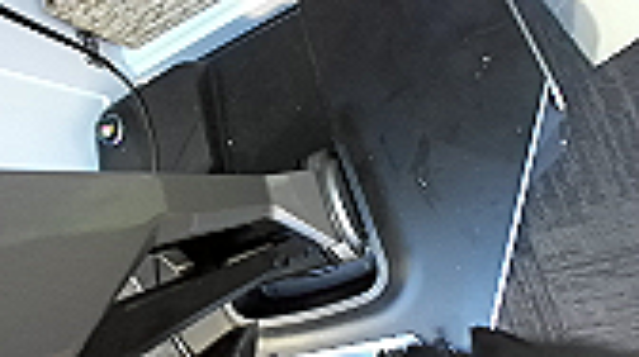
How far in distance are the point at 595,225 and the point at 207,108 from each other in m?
0.678

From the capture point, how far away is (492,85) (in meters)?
0.363

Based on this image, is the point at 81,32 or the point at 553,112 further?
the point at 81,32

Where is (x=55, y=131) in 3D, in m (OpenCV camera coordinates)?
(-0.453, -0.090, 0.585)

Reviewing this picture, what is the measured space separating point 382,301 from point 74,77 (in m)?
0.697

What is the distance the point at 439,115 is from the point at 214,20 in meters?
0.567

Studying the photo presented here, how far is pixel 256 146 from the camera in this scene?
1.612ft

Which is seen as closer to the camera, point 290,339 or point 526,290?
point 290,339

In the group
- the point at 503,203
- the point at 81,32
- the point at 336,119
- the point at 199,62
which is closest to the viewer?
the point at 503,203

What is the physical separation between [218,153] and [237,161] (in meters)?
0.031

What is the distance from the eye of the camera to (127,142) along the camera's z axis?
548mm

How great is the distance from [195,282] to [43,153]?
558mm

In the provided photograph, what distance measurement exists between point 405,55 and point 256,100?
0.743 ft

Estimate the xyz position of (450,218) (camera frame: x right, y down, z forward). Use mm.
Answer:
(154, 41, 364)

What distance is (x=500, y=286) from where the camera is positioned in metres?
0.341

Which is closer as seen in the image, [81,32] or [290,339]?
[290,339]

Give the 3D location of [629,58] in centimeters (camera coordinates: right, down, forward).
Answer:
(53.7, -20.7, 55.3)

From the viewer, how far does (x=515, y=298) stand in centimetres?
60.2

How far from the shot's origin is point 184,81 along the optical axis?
0.525 metres

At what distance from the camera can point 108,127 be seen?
1.807 feet

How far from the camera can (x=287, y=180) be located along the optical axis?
0.914 ft

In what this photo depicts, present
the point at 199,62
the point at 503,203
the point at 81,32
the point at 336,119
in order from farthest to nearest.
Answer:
the point at 81,32
the point at 199,62
the point at 336,119
the point at 503,203

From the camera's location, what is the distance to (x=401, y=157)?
390 mm
